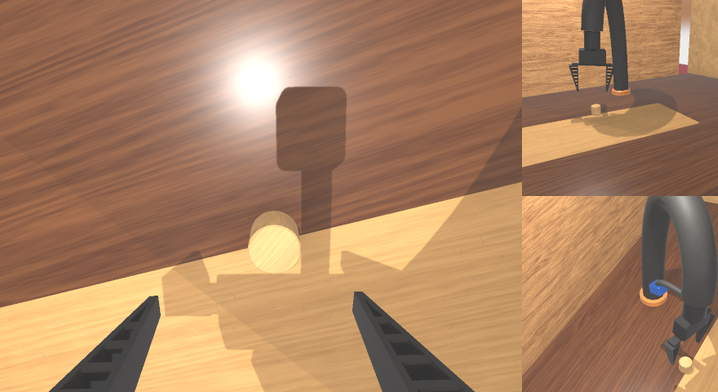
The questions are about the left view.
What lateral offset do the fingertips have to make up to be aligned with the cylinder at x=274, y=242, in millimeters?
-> Right: 12 millimeters
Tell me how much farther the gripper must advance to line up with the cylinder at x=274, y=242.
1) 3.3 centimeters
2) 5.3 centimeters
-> 2)
